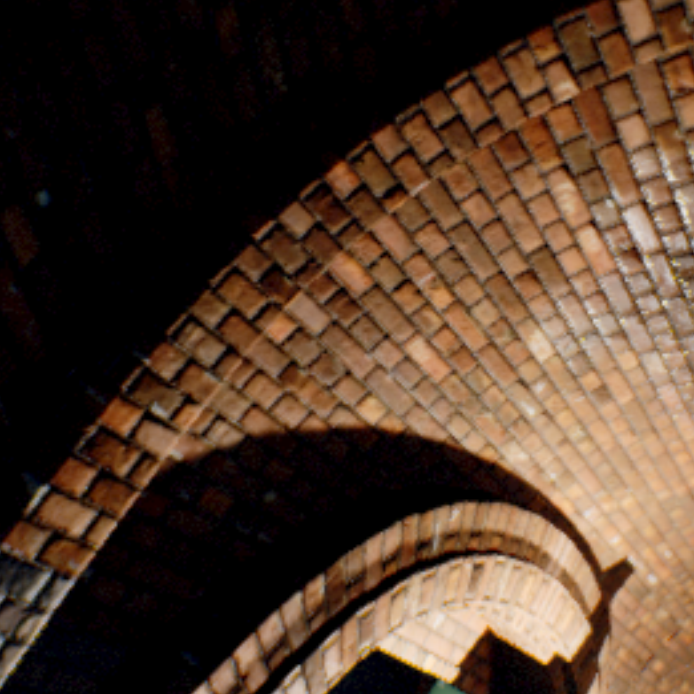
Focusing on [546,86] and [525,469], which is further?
[525,469]

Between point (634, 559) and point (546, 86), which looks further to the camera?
point (634, 559)

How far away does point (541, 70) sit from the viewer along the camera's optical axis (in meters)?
2.26

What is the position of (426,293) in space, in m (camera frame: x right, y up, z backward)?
(0.30, 0.20, -2.96)

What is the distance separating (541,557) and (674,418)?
36.8 inches

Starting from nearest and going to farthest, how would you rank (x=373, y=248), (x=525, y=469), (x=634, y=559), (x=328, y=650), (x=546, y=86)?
(x=546, y=86) < (x=373, y=248) < (x=328, y=650) < (x=525, y=469) < (x=634, y=559)

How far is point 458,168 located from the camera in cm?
260

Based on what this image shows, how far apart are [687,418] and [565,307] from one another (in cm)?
129

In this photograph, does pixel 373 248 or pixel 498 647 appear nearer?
pixel 373 248

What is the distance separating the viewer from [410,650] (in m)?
4.37

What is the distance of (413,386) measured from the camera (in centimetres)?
324

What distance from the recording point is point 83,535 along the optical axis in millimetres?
2375

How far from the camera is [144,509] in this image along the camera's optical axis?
2.75 m

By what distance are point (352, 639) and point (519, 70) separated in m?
2.06

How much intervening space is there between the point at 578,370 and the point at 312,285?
142 centimetres

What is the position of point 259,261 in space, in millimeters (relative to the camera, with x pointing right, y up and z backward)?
(-225, 244, -2370)

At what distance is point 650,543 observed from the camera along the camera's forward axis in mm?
5049

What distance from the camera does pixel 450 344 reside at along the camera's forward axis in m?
3.18

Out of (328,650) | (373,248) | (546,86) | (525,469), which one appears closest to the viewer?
(546,86)

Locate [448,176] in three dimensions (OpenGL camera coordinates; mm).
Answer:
(331, 543, -2616)

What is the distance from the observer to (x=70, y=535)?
235 centimetres

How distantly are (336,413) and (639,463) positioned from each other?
2.00 m

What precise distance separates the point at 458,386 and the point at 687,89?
4.75 feet
